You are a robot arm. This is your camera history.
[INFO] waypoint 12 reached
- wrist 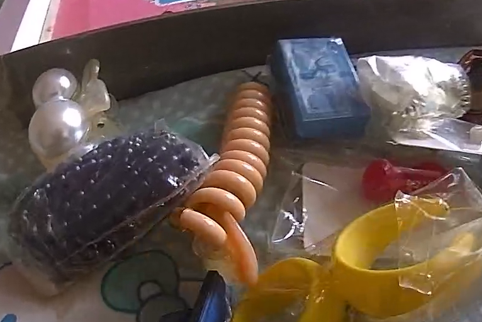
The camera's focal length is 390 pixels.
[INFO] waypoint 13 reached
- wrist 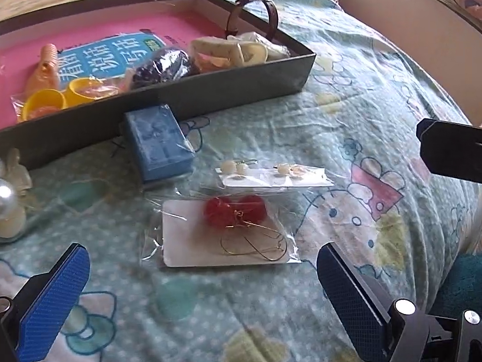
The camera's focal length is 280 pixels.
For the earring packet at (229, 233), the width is 3.7 centimetres.
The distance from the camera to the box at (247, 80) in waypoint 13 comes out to 20.0 centimetres.
